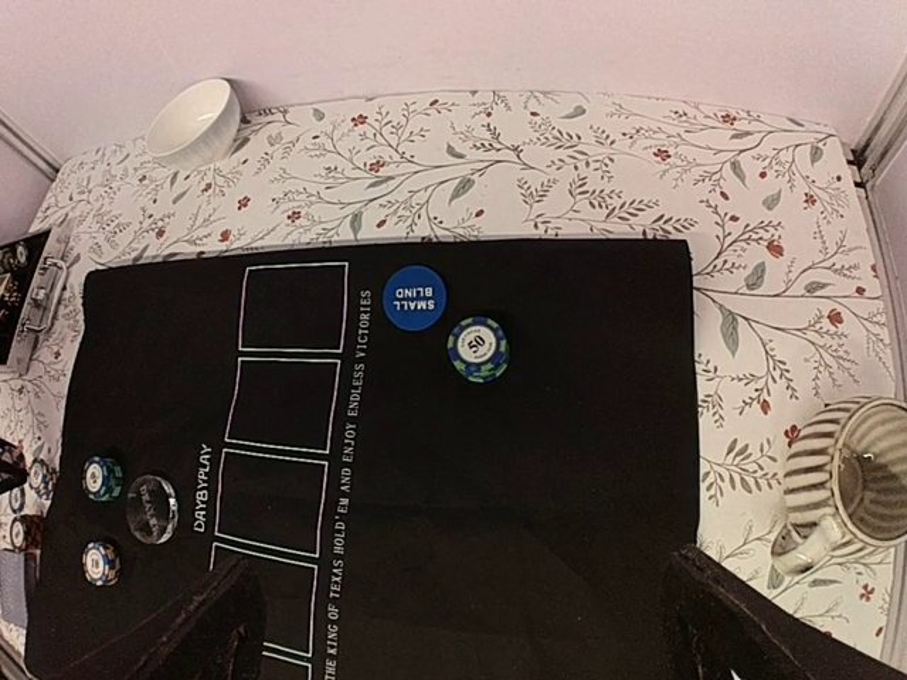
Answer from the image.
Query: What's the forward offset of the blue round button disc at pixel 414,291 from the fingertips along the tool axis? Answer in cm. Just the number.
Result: 27.4
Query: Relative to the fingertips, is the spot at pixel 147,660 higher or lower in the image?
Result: lower
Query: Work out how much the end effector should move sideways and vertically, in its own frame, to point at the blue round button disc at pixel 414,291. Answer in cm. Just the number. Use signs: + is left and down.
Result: [+3.1, +3.3]
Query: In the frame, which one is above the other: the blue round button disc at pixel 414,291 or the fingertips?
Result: the blue round button disc at pixel 414,291
